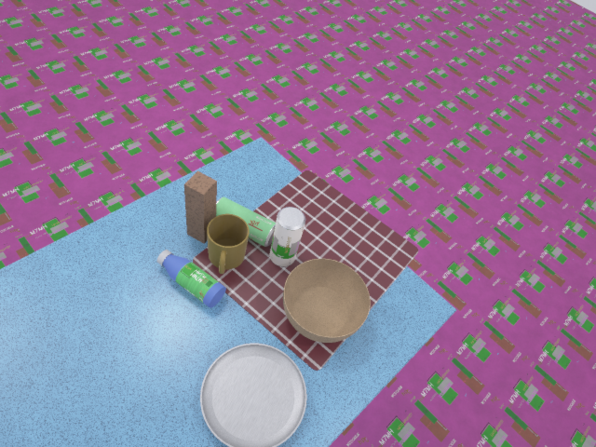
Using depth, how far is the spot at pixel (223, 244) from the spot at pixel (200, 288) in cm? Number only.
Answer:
13
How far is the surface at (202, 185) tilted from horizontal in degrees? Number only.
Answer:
0
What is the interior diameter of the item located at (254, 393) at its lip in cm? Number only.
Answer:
17
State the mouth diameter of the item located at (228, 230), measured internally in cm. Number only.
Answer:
7
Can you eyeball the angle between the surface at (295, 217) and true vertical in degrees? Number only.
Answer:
90
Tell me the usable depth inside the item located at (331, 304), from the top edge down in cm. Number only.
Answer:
6
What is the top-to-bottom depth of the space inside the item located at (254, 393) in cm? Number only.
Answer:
1
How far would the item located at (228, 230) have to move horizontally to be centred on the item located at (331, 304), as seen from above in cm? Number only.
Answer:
22
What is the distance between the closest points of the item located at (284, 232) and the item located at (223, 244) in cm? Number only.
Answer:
5
